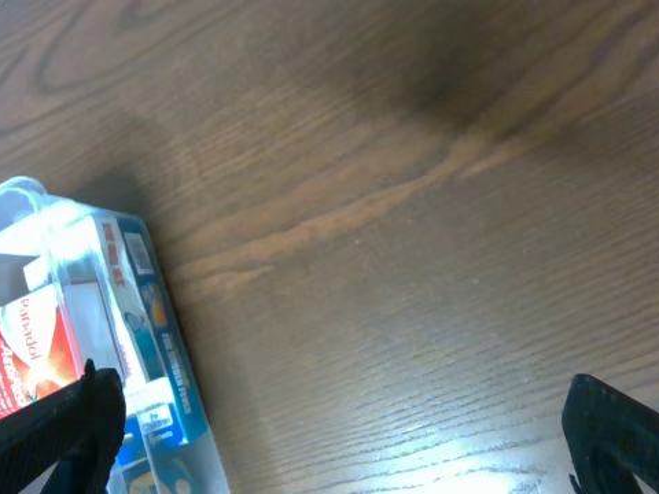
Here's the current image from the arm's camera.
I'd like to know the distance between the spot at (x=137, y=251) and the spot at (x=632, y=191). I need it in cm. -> 32.5 cm
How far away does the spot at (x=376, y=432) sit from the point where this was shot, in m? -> 0.288 m
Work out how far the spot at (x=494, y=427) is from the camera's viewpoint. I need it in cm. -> 26.4 cm
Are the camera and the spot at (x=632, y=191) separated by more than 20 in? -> no
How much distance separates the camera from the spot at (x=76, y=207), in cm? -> 30.2 cm
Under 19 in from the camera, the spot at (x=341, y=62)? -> yes
